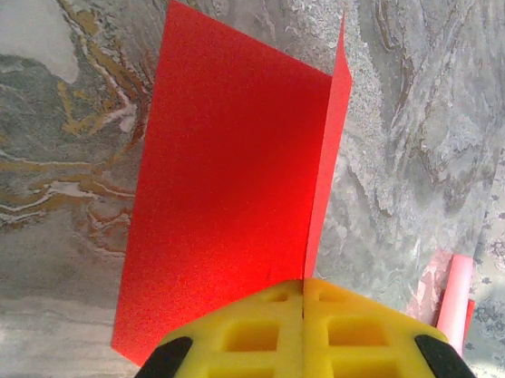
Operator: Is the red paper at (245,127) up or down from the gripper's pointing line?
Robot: up
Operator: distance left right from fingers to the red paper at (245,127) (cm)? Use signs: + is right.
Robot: -1.8
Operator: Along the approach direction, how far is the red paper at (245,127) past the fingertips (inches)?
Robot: 1.5
